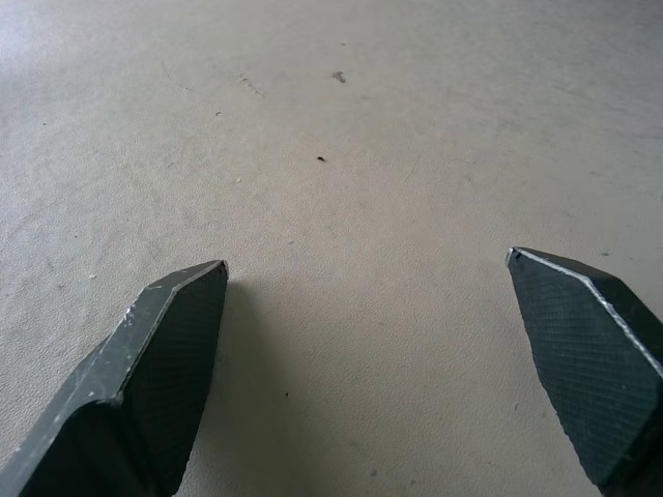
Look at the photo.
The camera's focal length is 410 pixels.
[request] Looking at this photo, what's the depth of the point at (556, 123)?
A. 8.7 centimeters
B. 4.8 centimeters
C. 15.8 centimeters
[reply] C.
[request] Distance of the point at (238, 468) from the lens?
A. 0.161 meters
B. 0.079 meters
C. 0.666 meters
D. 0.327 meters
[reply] B.
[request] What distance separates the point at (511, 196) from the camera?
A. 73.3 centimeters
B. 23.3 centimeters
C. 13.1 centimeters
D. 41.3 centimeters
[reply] C.
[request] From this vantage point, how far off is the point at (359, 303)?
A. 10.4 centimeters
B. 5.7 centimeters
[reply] A.
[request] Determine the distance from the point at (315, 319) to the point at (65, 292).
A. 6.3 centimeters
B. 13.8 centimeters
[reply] A.
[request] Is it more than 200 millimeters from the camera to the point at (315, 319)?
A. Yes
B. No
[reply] B.
